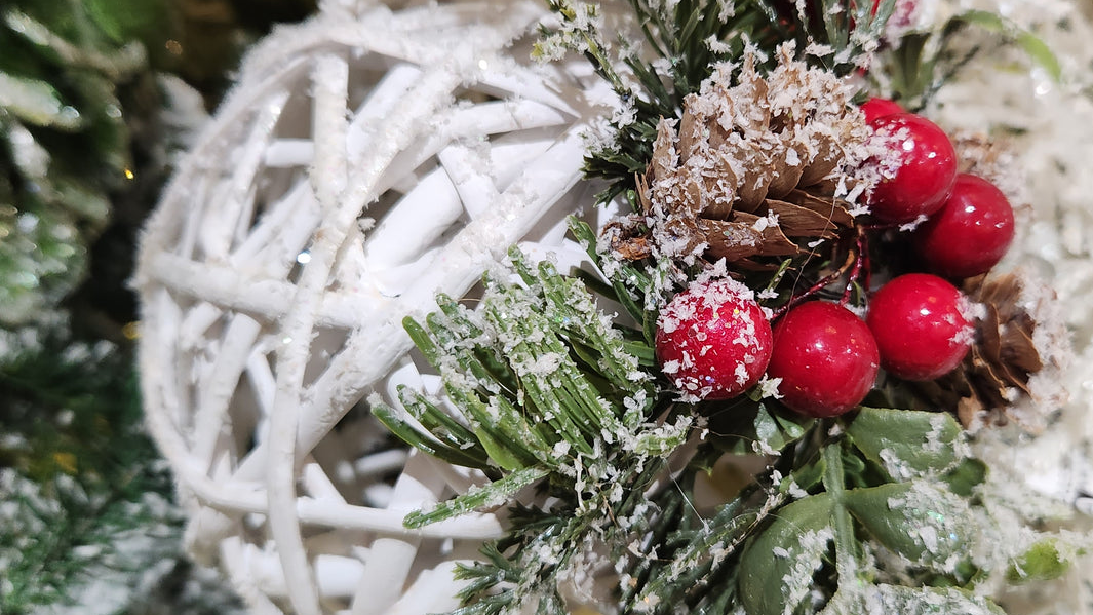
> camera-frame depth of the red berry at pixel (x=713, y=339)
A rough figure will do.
0.13m, roughly.
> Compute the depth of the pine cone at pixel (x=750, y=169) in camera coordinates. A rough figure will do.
The camera is 0.13m from the pine cone at pixel (x=750, y=169).
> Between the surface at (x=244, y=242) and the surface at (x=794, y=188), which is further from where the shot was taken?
The surface at (x=244, y=242) lies farther out.
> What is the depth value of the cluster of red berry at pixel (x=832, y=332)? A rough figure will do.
Its depth is about 0.14m.
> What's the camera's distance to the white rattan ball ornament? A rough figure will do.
I'd say 0.14m.
